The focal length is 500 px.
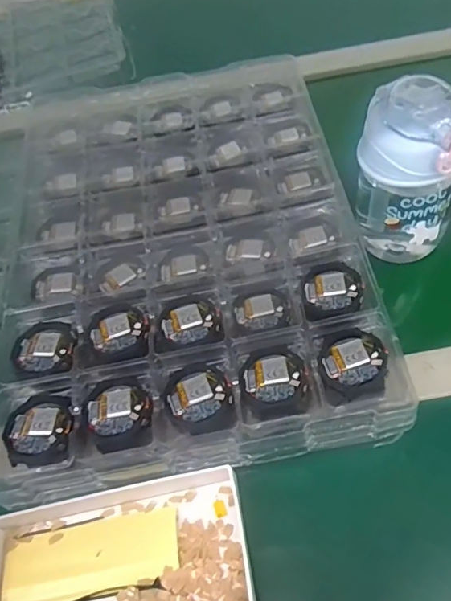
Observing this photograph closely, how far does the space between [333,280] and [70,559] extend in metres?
0.280

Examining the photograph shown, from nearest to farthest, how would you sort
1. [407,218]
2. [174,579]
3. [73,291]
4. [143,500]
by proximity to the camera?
[174,579]
[143,500]
[407,218]
[73,291]

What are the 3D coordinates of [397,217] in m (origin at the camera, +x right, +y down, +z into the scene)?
(0.139, -0.065, 0.396)

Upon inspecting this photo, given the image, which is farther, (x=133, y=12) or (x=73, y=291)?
(x=133, y=12)

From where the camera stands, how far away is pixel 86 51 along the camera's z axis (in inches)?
28.78

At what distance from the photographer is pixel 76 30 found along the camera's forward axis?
75.2 centimetres

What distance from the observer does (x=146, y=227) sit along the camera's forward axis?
0.482 meters

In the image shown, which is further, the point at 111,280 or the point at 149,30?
the point at 149,30

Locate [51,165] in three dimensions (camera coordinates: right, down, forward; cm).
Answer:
(-17.9, -13.9, 55.8)

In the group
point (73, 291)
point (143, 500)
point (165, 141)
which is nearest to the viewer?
point (143, 500)

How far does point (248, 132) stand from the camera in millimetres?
554

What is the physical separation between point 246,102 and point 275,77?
4.5 cm

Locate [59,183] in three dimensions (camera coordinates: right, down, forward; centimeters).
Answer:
(-16.8, -11.8, 54.6)

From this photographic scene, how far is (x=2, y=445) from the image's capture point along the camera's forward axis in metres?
0.363

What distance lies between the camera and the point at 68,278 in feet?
1.544

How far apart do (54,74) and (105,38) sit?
0.312ft

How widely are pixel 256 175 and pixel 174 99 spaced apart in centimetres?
15.7

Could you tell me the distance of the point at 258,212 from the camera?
484 millimetres

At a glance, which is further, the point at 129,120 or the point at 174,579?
the point at 129,120

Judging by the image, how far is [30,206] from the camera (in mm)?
519

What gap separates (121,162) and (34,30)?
0.385 m

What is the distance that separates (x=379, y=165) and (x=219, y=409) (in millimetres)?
215

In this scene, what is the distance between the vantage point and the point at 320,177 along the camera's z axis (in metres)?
0.490
